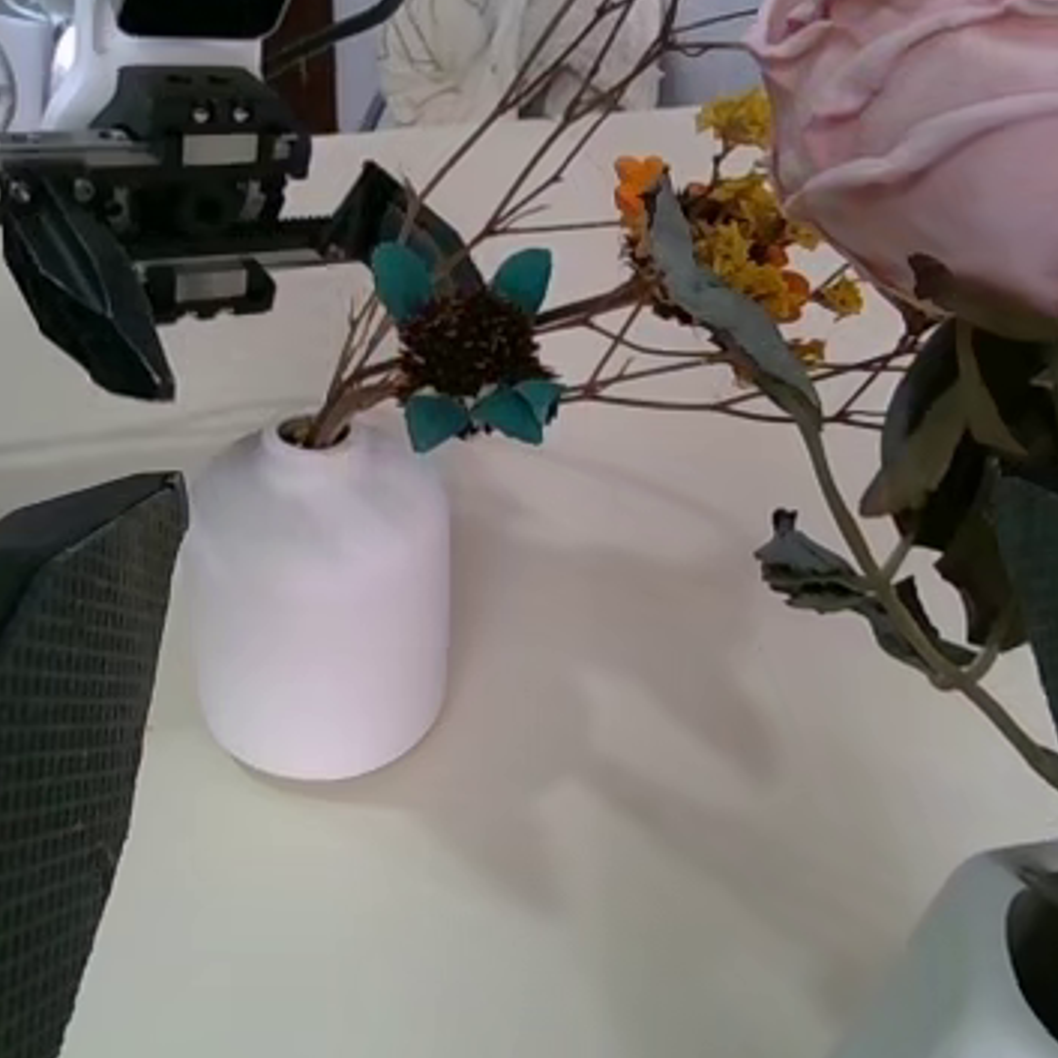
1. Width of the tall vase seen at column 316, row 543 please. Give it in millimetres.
71 mm
